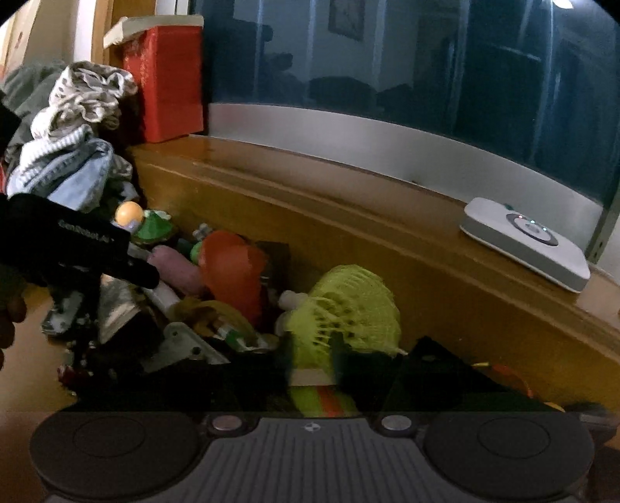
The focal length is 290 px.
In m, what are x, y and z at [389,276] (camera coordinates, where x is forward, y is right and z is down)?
(0.175, 0.047, 0.004)

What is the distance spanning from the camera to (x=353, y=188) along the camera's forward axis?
8.72 inches

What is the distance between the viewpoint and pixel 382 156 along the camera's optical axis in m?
0.28

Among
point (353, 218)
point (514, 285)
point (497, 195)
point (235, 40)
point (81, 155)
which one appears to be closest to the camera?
point (514, 285)

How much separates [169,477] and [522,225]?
8.27 inches

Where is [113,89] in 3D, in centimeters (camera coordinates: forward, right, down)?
(27.5, -28.2, -25.4)

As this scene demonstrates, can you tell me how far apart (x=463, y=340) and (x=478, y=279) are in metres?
0.04

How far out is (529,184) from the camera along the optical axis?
0.20m

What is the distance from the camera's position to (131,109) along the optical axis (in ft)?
1.12

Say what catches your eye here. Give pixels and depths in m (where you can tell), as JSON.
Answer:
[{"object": "yellow-green shuttlecock", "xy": [345, 313], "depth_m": 0.144}, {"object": "window ledge", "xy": [349, 194]}]

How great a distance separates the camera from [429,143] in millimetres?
247

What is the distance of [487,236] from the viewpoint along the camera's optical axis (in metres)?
0.15

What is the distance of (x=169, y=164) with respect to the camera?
0.29 metres

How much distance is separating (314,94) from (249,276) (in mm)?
239

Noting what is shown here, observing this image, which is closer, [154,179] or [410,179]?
[410,179]

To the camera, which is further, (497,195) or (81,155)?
(81,155)

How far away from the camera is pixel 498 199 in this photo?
0.23 metres

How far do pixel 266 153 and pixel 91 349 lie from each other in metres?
0.26
